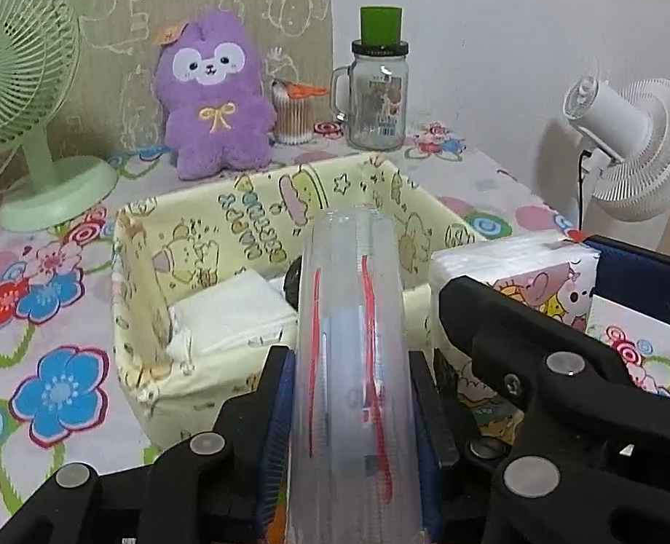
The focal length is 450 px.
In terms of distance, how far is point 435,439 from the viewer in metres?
0.080

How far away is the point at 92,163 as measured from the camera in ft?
1.721

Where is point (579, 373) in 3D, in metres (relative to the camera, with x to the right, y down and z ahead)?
(0.041, 0.018, 0.066)

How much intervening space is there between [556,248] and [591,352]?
0.199 ft

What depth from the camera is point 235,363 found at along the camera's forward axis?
17.6 centimetres

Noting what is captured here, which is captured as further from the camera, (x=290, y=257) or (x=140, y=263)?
(x=290, y=257)

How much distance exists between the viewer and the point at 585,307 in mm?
126

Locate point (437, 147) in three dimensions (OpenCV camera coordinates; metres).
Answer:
(0.140, -0.169, 0.583)

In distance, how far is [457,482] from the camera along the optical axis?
73 millimetres

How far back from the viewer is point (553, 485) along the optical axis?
1.91 inches

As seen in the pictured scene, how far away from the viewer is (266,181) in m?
0.306

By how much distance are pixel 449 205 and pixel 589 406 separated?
42.4 centimetres

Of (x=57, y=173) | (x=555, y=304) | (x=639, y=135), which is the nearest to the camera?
(x=555, y=304)

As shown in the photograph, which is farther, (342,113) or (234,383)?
(342,113)

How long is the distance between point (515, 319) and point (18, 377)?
0.346 m

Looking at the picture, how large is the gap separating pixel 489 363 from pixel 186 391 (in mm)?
125

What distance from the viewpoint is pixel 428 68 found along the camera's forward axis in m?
0.671

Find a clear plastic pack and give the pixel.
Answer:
[353, 392]
